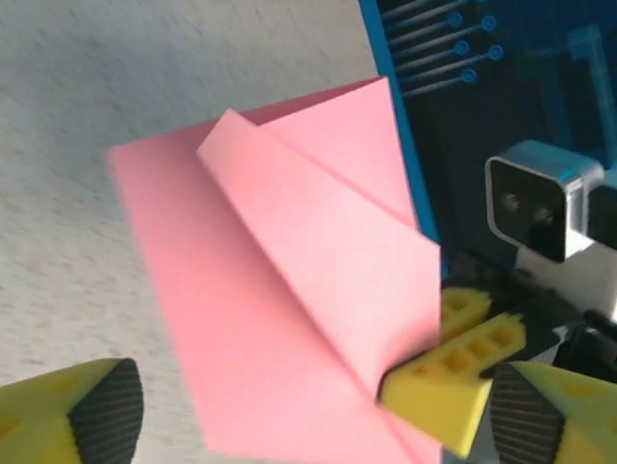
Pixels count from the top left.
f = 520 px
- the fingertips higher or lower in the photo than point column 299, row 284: lower
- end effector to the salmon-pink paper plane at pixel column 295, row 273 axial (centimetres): 6.0
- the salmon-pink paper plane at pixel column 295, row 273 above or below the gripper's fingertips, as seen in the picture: above
